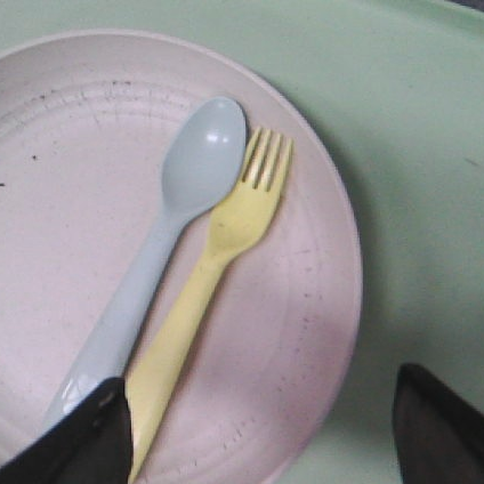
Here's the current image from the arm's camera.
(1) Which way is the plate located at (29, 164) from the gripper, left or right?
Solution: Left
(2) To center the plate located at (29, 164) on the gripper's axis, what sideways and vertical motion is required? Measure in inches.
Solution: Left: 4.2 inches, then up: 0.9 inches
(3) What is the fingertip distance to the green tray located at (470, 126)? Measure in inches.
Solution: Roughly 7.7 inches
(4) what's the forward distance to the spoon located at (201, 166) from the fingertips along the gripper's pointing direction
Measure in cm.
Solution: Roughly 14.9 centimeters
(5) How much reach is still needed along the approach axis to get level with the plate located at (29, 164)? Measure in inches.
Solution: Roughly 6.0 inches
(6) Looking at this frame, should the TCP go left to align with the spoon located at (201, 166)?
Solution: Yes
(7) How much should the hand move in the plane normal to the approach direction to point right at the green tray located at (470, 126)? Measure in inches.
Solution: Right: 3.7 inches, then up: 1.5 inches
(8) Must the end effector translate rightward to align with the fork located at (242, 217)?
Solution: No
